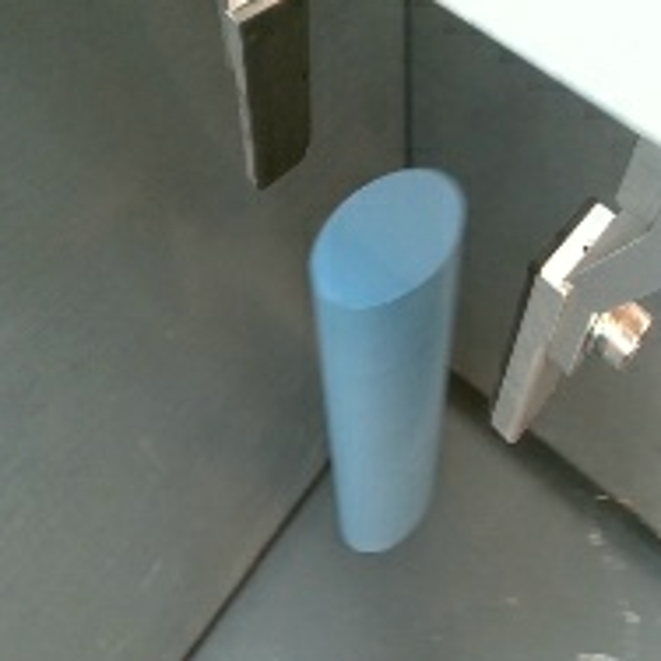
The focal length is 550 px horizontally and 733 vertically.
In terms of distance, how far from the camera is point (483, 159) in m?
0.220

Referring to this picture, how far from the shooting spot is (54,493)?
16.2 cm

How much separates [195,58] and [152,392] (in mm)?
85

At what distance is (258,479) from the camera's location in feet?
0.639

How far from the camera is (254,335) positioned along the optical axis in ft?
0.645

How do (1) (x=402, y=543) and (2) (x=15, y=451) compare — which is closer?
(2) (x=15, y=451)

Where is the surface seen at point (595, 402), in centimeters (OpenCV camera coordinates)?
(9.6, 2.0, 19.5)

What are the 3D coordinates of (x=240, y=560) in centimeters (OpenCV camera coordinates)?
(-3.1, 6.1, 19.0)

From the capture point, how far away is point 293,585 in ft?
0.640

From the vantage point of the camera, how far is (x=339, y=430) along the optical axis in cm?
16.0

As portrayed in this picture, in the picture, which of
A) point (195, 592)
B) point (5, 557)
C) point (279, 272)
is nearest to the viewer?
point (5, 557)

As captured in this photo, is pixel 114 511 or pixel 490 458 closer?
pixel 114 511

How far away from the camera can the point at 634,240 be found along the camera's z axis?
0.090 meters

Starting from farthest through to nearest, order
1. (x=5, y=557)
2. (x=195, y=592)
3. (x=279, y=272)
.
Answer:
(x=279, y=272) > (x=195, y=592) > (x=5, y=557)

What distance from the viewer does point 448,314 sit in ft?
0.466

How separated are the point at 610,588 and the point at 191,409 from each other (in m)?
0.152

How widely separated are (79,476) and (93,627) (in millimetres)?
35

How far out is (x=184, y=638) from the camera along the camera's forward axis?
0.587 feet

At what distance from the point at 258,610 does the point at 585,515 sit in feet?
0.404

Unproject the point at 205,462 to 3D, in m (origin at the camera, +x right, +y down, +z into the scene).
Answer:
(-0.042, 0.034, 0.185)

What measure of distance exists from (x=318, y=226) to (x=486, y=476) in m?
0.097

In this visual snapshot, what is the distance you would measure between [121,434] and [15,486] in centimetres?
3.0

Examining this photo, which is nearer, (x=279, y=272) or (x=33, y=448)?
(x=33, y=448)
